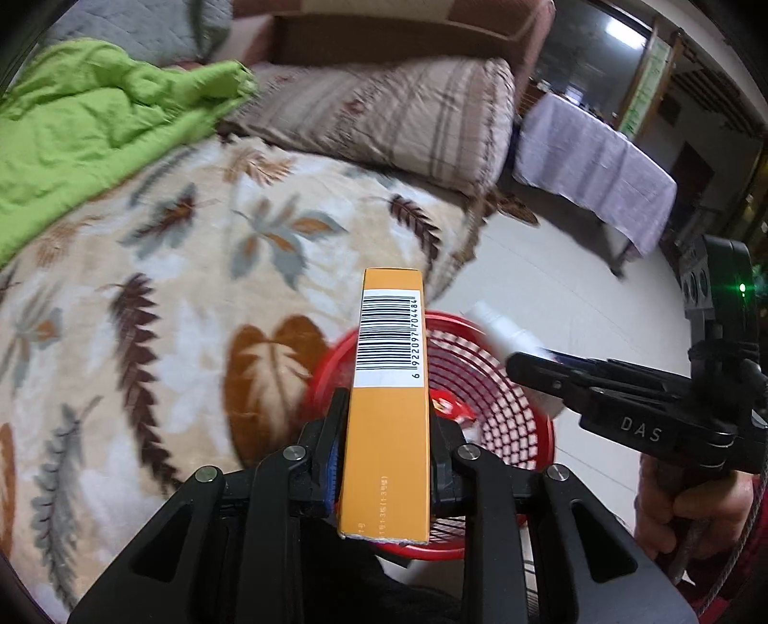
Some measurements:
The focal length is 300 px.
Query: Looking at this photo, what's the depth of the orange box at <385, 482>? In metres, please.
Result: About 0.072 metres
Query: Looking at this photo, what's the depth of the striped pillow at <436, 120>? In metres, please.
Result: About 0.400 metres
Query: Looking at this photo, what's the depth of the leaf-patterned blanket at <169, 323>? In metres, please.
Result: About 0.209 metres
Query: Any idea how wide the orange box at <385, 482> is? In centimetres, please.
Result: About 2.4 centimetres
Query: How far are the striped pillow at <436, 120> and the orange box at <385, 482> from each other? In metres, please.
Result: About 0.504 metres
